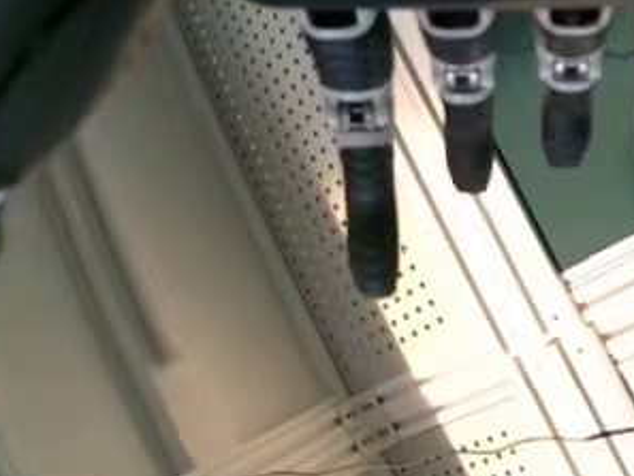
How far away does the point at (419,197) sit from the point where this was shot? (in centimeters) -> 92.8 cm
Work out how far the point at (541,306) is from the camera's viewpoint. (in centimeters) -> 83.3 cm
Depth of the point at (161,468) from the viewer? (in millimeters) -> 887 mm
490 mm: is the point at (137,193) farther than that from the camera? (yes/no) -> Yes
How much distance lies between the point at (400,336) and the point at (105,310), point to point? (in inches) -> 14.1 in
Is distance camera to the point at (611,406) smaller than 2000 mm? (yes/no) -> Yes
